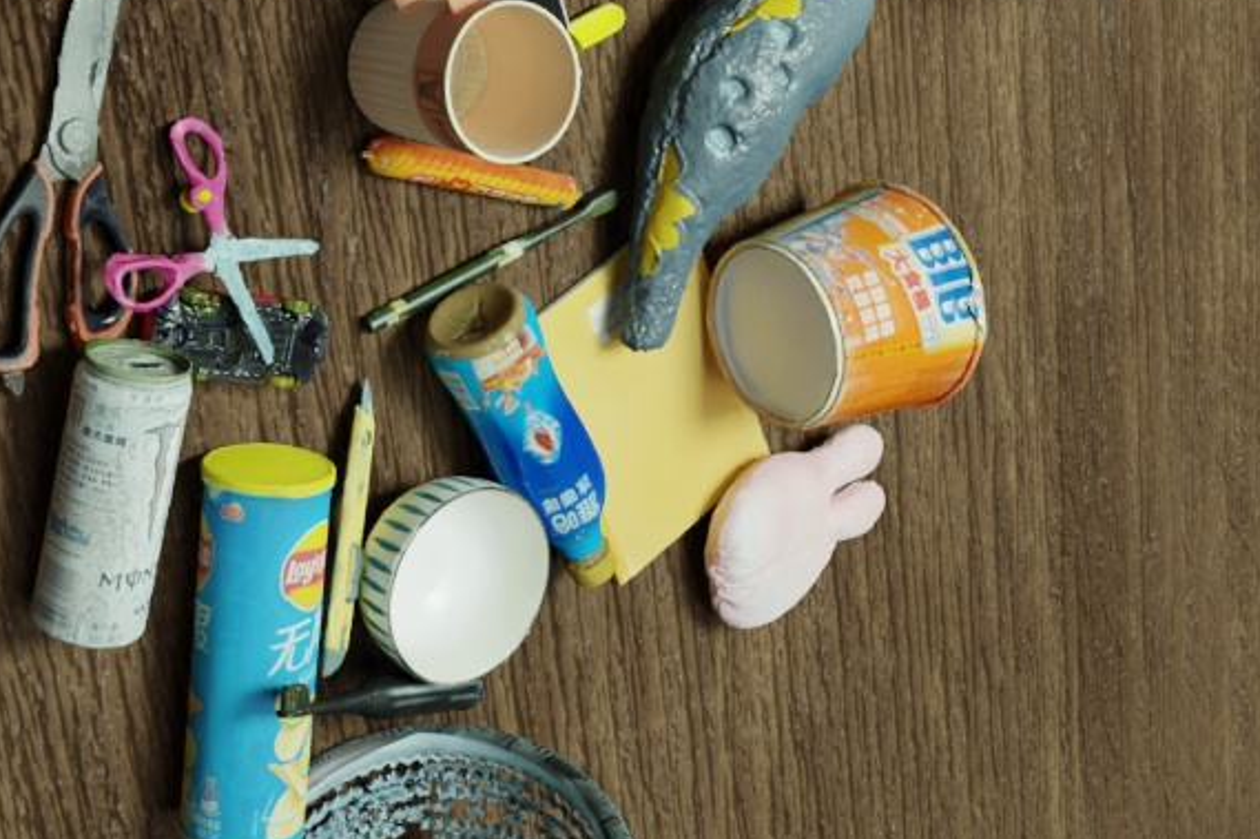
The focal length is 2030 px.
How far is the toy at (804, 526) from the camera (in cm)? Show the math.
Edges: (878, 431), (711, 599)
Actual span across the view ≈ 15.8 cm
Apparent span = √((878 − 711)² + (599 − 431)²) = 237 px
Depth = focal length × actual span ÷ apparent span = 2030 × 15.8 ÷ 237 = 135.3 cm
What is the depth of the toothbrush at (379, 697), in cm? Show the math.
Edges: (275, 699), (481, 699)
Actual span across the view ≈ 11.4 cm
Apparent span = 481 − 275 = 206 px
Depth = focal length × actual span ÷ apparent span = 2030 × 11.4 ÷ 206 = 112.3 cm
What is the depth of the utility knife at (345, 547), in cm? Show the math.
Edges: (366, 381), (334, 674)
Actual span across the view ≈ 16.3 cm
Apparent span = √((366 − 334)² + (674 − 381)²) = 295 px
Depth = focal length × actual span ÷ apparent span = 2030 × 16.3 ÷ 295 = 112.2 cm
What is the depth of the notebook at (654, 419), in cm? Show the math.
Edges: (615, 255), (695, 523)
Actual span across the view ≈ 17.6 cm
Apparent span = √((695 − 615)² + (523 − 255)²) = 280 px
Depth = focal length × actual span ÷ apparent span = 2030 × 17.6 ÷ 280 = 127.6 cm
